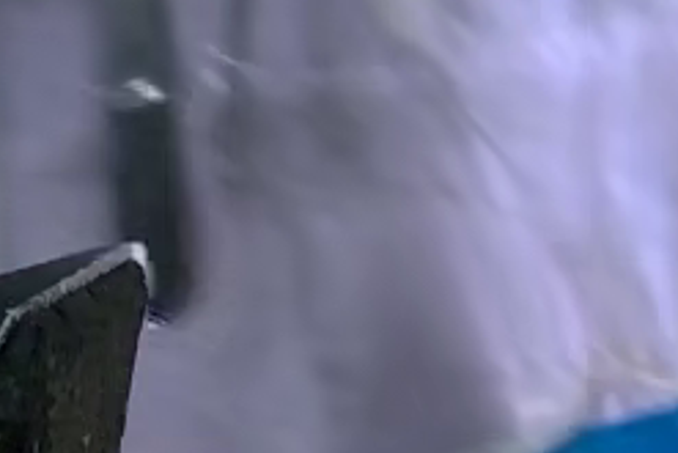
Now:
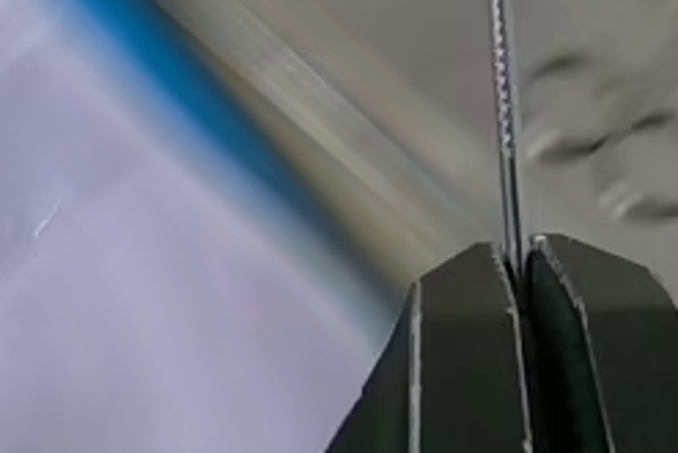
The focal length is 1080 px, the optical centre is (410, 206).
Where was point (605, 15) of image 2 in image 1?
out of view
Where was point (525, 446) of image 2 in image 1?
on the gripper
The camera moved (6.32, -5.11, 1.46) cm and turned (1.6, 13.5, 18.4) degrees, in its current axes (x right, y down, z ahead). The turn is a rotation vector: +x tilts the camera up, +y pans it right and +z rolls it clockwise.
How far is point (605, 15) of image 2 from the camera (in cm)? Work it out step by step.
Match in image 1: out of view, so can't triangulate
Depth by eye ≈ 23.4 cm
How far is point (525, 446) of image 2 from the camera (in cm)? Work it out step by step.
Match in image 1: it moves with the camera, so can't triangulate
Depth by eye ≈ 6.4 cm
